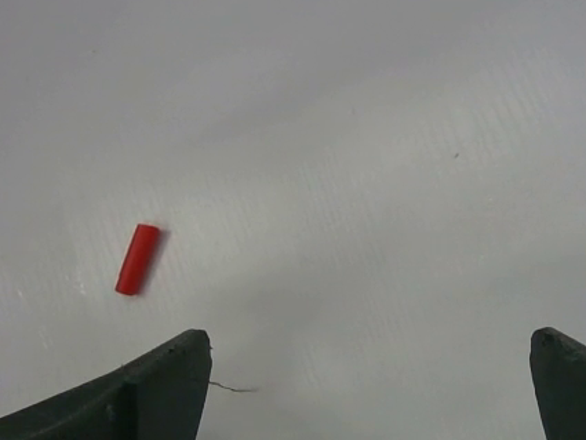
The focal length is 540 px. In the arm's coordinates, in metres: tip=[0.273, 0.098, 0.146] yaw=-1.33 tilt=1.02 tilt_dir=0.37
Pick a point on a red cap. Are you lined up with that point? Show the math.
Red cap: pixel (145, 242)
Where the gripper would land if lowered vertically: (424, 342)
Gap right in the picture ≈ -0.153 m
Gap up in the picture ≈ 0.057 m
Picture right, in the arm's axes = (cos(yaw), sin(yaw)) = (cos(-1.33), sin(-1.33)) = (0.238, -0.971)
Picture up, in the arm's axes = (-sin(yaw), cos(yaw)) = (0.971, 0.238)
Move = gap right * picture right + gap up * picture up = -0.153 * (0.238, -0.971) + 0.057 * (0.971, 0.238) = (0.019, 0.162) m
New position = tip + move = (0.273, 0.098) + (0.019, 0.162) = (0.292, 0.260) m
Distance to move = sqrt(0.019^2 + 0.162^2) = 0.163 m
Lined up (within 0.02 m)? 0.163 >= 0.02, so no
